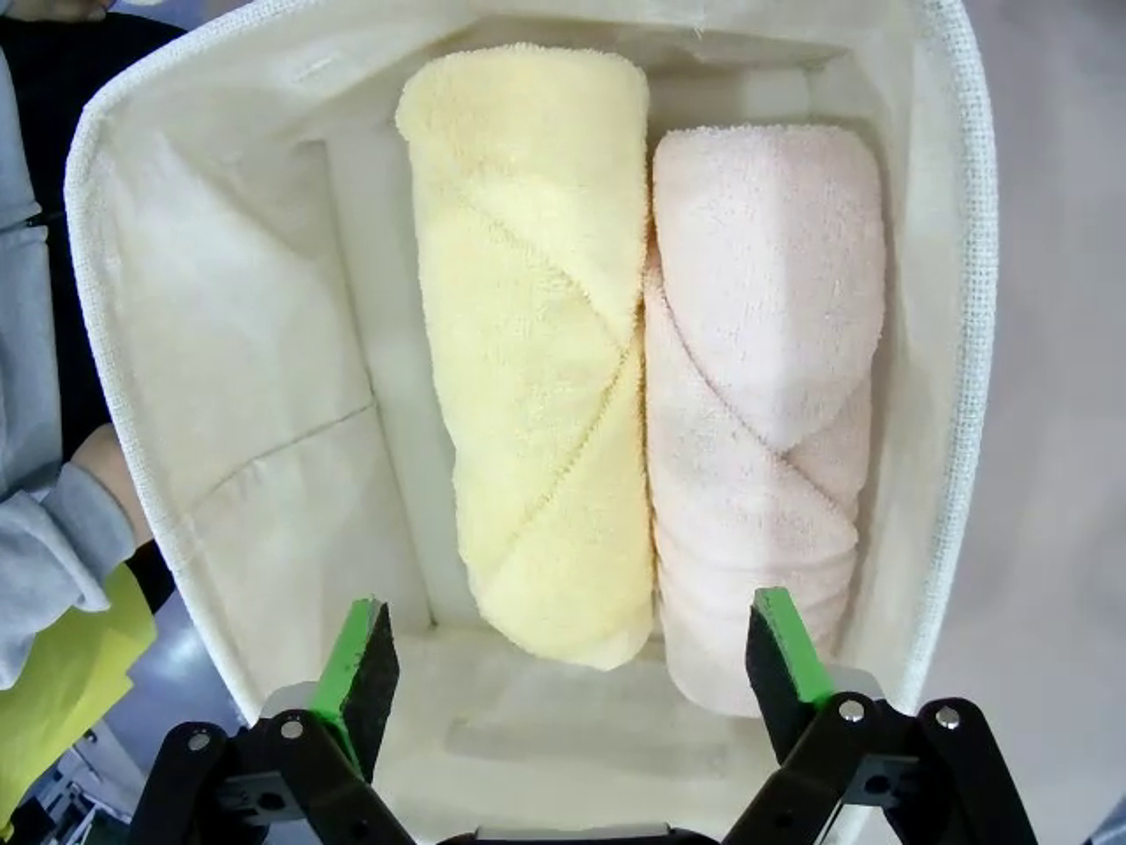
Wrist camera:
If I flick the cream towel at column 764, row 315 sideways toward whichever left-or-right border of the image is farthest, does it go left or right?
Left.
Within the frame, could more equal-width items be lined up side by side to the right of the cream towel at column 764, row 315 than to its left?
No.
